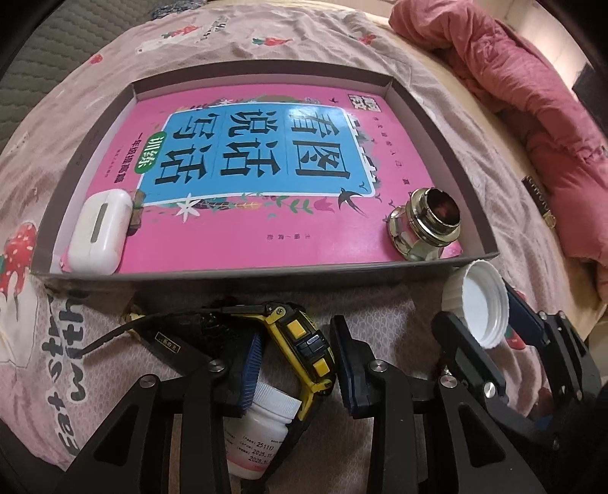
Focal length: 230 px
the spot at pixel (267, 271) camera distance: 4 inches
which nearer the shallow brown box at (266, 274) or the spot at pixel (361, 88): The shallow brown box at (266, 274)
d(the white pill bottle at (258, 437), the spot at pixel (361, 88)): 12 inches
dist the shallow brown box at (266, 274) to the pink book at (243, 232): 2 inches
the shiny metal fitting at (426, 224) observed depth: 4 inches
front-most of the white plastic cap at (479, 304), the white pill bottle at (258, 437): The white pill bottle
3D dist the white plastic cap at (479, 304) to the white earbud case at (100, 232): 9 inches
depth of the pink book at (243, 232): 5 inches
